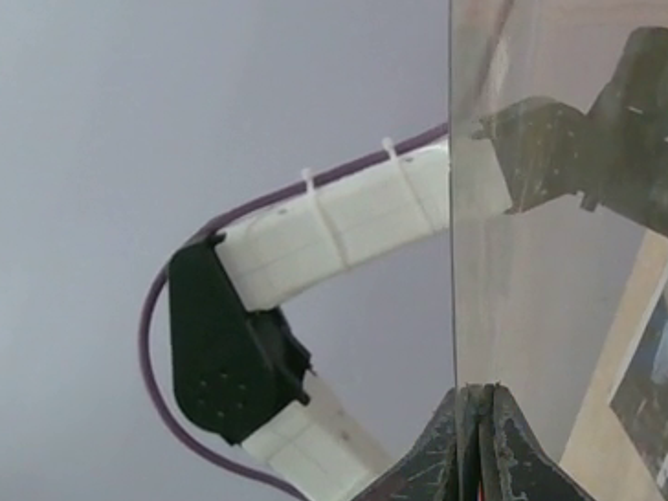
How far is the point at column 278, row 386 from where the picture was taken? Answer in metres.
0.520m
Estimate the distance between the camera and the point at column 432, row 210. Answer in metres.
0.500m
please estimate depth for the point at column 11, row 55
Answer in metres.
0.872m
What's the distance from my viewpoint to the point at column 355, row 389? Answer in metres.
0.902m
Quick check: how far is the point at column 11, row 55 from the point at column 445, row 274? Answer in metres.
0.485m
the depth at the point at column 406, row 432? Answer in metres.
0.907m
